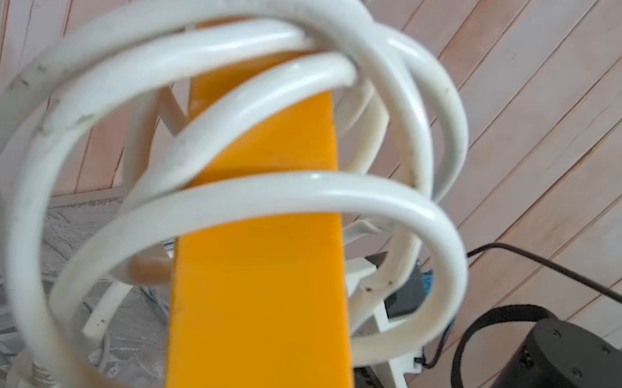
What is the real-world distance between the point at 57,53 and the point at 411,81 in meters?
0.06

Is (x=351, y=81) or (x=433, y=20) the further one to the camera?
(x=433, y=20)

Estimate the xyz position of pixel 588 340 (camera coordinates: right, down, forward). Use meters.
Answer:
(0.150, 0.077, 0.262)

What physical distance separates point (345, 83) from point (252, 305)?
4.2 cm

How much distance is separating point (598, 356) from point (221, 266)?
0.26m

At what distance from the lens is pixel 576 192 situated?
2.155 ft

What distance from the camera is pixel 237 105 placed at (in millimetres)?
75

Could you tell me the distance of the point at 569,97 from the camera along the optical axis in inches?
25.51

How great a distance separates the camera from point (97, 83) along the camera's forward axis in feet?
0.23

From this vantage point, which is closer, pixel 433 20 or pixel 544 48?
pixel 544 48

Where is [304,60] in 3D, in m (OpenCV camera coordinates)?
(-0.002, -0.022, 0.081)

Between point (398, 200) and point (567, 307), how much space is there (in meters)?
0.71

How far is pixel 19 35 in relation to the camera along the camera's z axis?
1.425 ft

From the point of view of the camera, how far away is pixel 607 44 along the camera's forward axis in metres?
0.62

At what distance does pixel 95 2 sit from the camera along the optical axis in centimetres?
48.2

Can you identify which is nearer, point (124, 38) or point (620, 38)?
point (124, 38)

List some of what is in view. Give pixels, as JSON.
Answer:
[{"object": "white cord", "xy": [305, 188]}]

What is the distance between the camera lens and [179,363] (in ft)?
0.21
